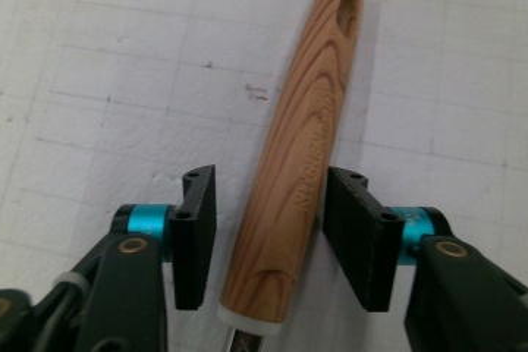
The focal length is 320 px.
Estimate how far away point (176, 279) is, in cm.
7.2
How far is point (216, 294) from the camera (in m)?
0.10
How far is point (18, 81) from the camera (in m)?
0.12
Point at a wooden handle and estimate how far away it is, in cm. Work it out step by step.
Location: (297, 169)
Endpoints: (262, 154), (326, 173)
Size in pixels = √((326 - 262)² + (173 - 154)²) = 67 px
Actual size ≈ 2.1 cm
Distance = focal length · actual size / size in pixels = 320 · 2.1 / 67 = 10.0 cm
